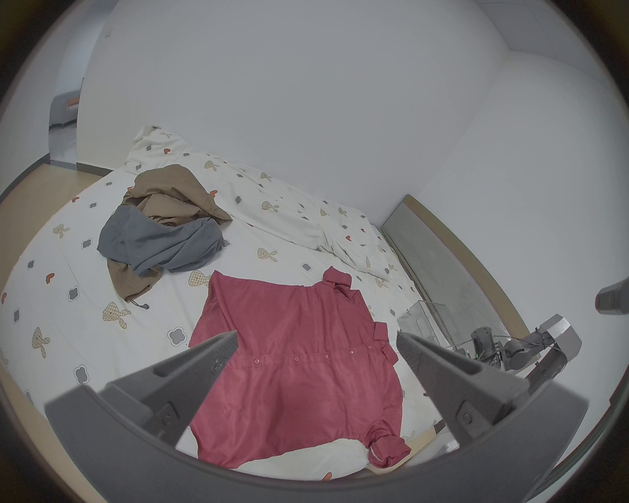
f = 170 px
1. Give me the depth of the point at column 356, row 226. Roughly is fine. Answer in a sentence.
As far as I can tell, the point at column 356, row 226 is 115 cm from the camera.
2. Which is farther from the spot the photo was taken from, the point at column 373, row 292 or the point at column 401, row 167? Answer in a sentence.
In terms of distance to the camera, between the point at column 373, row 292 and the point at column 401, row 167 the larger belongs to the point at column 401, row 167.
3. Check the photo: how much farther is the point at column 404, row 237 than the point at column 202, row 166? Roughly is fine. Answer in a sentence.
In this image, the point at column 404, row 237 is behind the point at column 202, row 166 by roughly 57 cm.
